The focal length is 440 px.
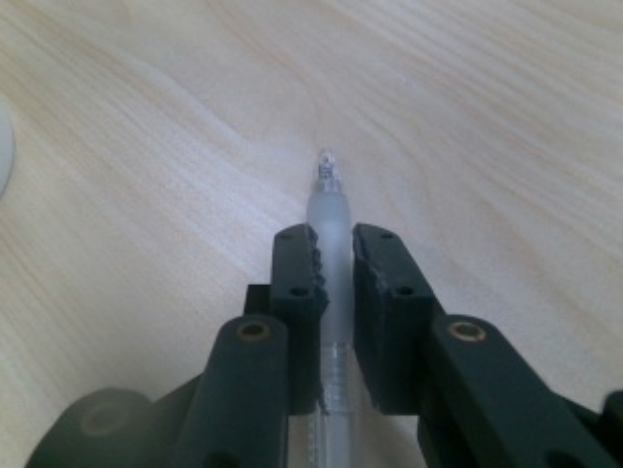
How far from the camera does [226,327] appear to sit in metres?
0.07

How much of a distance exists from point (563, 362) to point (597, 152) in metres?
0.06

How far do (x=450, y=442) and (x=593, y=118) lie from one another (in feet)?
0.38

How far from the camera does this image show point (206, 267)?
0.389ft

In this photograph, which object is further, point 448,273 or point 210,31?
point 210,31

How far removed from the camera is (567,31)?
150mm

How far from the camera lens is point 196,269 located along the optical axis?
0.388 ft

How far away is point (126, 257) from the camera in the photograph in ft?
0.39

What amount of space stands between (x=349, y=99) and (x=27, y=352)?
0.12 metres

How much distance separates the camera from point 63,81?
0.481 ft

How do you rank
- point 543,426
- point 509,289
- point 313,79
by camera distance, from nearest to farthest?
point 543,426 → point 509,289 → point 313,79

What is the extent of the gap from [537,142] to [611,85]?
0.03 meters

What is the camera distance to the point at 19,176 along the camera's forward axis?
0.13m

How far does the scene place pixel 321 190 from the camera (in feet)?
0.41

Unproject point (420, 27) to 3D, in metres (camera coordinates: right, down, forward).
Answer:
(0.037, -0.071, 0.152)

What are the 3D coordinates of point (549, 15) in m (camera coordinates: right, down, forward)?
(0.081, -0.075, 0.153)

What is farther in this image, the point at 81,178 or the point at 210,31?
the point at 210,31

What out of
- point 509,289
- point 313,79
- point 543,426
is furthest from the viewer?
point 313,79

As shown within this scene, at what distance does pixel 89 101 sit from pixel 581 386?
0.16 meters

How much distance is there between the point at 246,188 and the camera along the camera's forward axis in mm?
128

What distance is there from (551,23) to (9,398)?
0.20 m

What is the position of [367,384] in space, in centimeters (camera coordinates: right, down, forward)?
(1.1, 2.9, 8.4)
